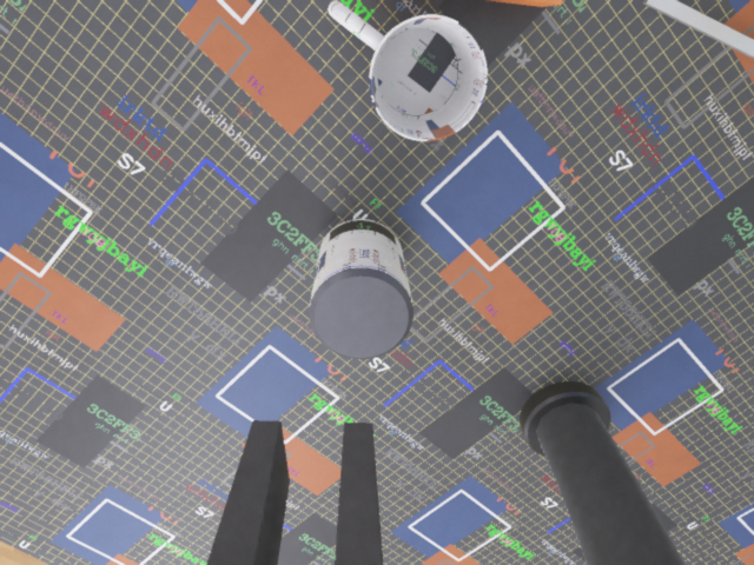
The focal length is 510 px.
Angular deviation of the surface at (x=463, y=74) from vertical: 9 degrees
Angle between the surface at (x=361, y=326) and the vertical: 90 degrees
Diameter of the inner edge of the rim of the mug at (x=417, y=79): 7.3 centimeters
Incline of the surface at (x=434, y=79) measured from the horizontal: 0 degrees
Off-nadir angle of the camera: 26 degrees
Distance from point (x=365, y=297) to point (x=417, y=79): 17.3 centimeters
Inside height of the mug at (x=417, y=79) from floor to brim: 6.7 centimeters
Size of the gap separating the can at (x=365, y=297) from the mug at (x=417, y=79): 8.4 centimeters
